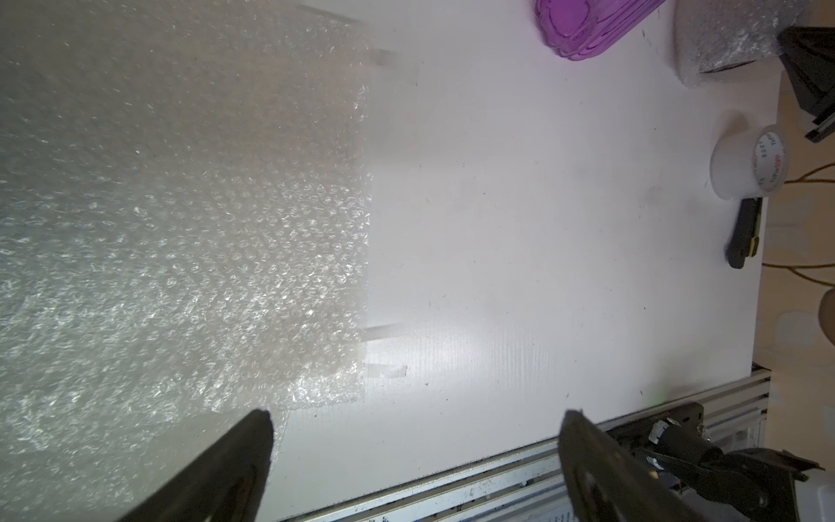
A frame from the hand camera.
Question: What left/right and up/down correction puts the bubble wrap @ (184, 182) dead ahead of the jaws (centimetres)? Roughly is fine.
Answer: 18 to the left; 4 up

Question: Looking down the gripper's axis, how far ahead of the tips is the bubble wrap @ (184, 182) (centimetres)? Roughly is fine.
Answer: 16

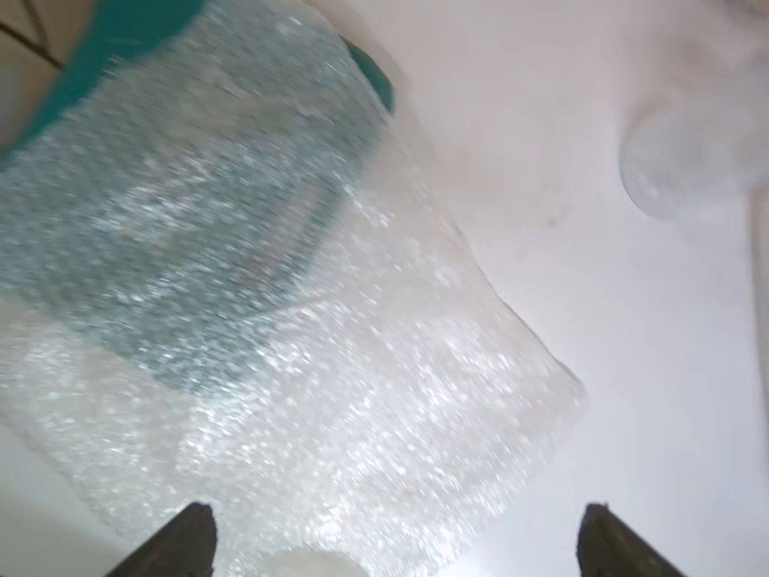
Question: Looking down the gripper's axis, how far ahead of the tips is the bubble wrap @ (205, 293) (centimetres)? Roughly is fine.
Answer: 15

